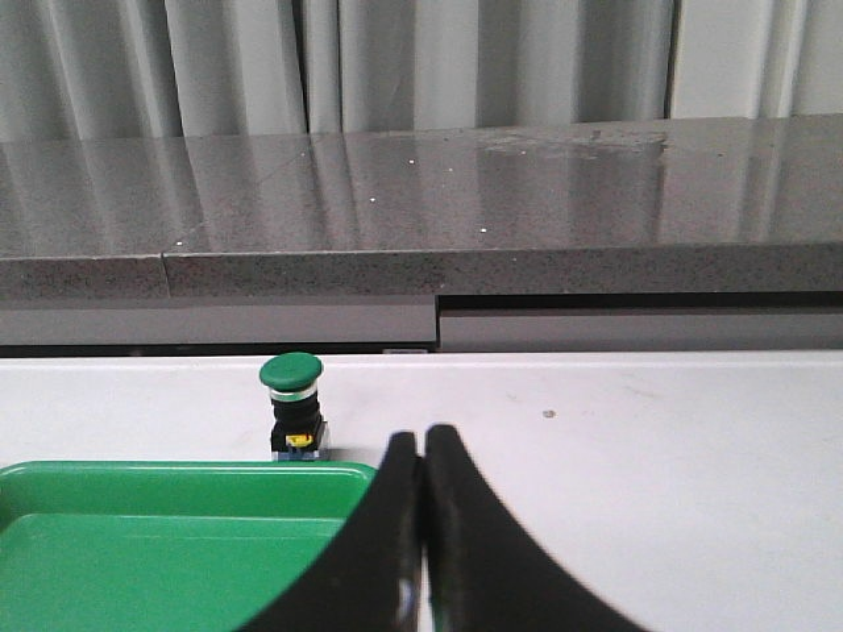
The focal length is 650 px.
Considering only horizontal position, should the green button be moved right or left to be centred in the frame?
=> right
Should the robot shift its gripper right or left to make more space between the gripper and the green tray at x=112, y=545?
=> right
Toward the green button in the image: is the green tray at x=112, y=545 moved up or down?
=> up
